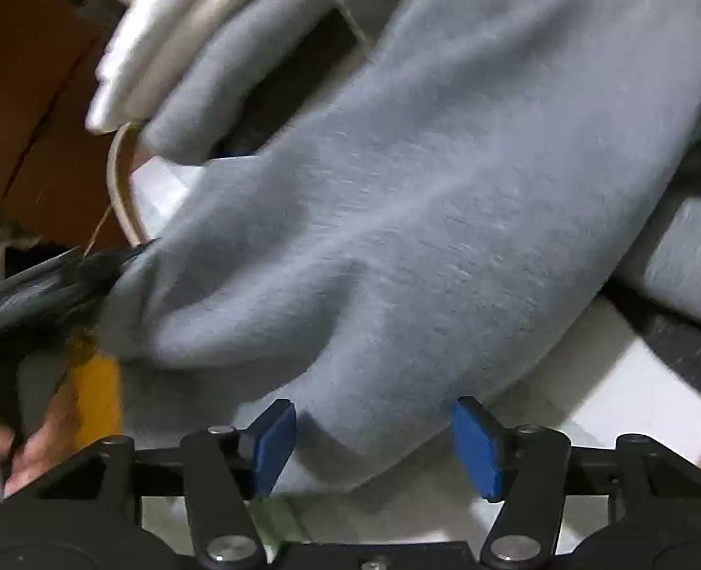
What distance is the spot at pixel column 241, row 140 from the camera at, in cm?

Close to 39.6 cm.

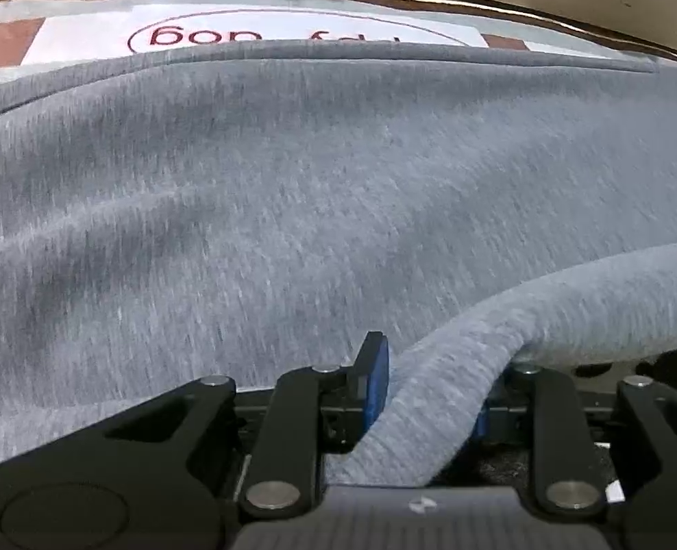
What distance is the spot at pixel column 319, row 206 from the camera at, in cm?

Close to 23.2 cm.

